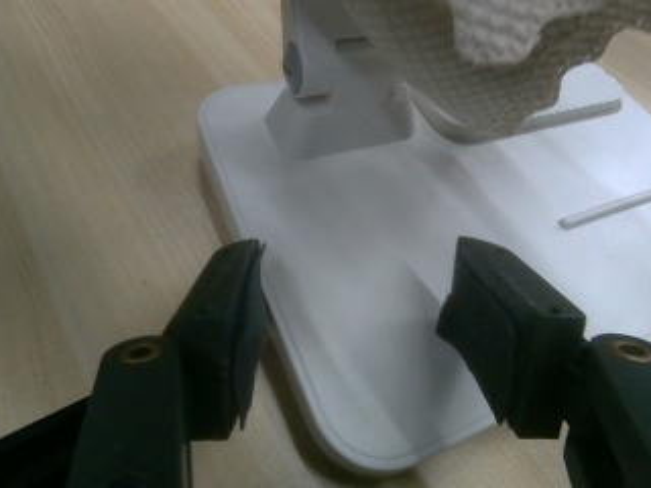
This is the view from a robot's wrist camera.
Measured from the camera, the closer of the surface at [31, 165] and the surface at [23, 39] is the surface at [31, 165].
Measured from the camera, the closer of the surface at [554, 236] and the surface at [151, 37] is the surface at [554, 236].
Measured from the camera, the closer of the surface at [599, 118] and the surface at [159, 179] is the surface at [159, 179].
